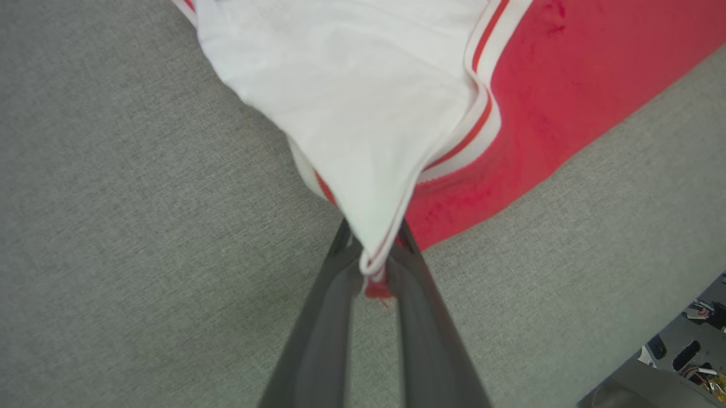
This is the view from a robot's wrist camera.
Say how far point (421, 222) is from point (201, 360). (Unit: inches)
Straight line: 5.0 in.

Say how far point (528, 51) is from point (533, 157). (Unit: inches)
Straight line: 2.1 in.

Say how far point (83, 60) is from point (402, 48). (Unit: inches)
Straight line: 6.2 in.

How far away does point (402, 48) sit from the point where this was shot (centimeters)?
13.0 cm or so.

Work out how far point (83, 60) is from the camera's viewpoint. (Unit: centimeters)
Maybe 12.8 cm.

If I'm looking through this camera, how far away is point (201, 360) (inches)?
Maybe 5.1 in.

